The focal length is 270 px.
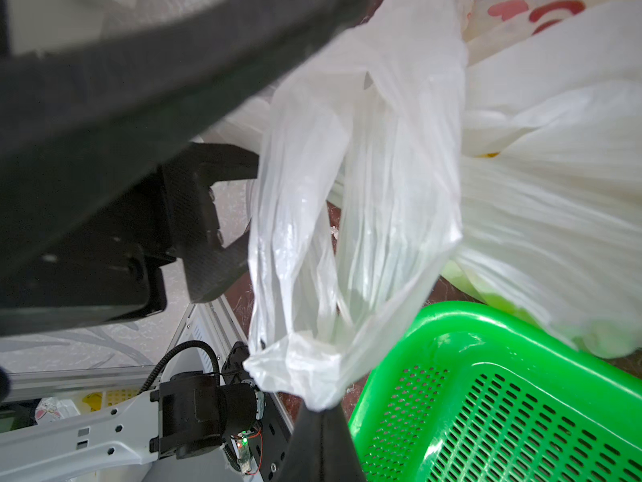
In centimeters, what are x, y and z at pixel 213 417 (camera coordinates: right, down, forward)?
(-13.9, 21.2, 34.6)

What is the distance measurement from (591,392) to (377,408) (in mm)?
134

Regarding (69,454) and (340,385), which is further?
(69,454)

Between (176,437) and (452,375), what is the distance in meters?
0.309

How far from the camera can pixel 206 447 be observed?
0.326 m

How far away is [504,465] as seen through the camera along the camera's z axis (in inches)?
8.70

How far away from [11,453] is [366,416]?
32.5 cm

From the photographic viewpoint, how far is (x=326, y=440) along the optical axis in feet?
0.224

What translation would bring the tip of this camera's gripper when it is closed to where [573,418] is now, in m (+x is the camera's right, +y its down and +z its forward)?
(0.188, 0.072, 0.107)

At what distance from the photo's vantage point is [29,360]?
0.498m

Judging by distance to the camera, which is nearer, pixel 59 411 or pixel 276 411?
pixel 276 411

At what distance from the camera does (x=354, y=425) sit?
21.4 centimetres

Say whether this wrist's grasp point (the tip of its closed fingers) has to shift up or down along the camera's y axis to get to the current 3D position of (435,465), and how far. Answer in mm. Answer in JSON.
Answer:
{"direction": "down", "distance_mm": 143}

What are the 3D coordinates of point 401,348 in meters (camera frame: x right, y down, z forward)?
(0.061, 0.077, 0.207)

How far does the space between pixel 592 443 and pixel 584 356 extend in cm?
10.9

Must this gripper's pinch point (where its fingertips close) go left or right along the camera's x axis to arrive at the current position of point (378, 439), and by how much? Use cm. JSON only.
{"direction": "right", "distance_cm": 4.8}

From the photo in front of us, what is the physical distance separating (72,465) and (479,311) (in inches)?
15.49

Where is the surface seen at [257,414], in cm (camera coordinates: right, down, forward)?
(-9.5, 24.1, 40.1)

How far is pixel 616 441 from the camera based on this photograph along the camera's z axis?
0.187m

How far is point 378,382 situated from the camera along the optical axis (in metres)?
0.211

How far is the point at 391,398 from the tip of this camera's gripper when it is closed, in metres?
0.150

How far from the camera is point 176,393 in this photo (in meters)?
0.335

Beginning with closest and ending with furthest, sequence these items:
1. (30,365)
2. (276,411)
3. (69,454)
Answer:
(69,454) < (276,411) < (30,365)

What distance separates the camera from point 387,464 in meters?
0.240

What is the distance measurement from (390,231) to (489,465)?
26.3 cm

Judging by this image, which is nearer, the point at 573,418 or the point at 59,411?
the point at 573,418

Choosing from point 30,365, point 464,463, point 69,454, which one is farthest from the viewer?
point 30,365
